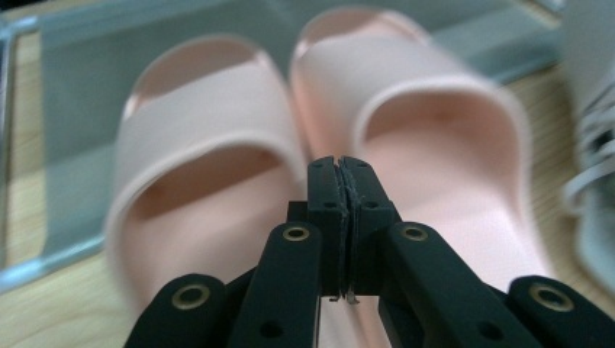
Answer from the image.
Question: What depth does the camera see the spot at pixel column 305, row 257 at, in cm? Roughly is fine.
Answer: 7 cm

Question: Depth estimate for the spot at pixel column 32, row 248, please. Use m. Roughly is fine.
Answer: 0.19 m

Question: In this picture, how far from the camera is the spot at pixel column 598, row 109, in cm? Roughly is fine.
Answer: 17 cm

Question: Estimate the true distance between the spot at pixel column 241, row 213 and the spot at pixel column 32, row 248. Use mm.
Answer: 127 mm

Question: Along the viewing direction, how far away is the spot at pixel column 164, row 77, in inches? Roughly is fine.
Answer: 9 in

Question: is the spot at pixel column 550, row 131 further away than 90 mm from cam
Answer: yes

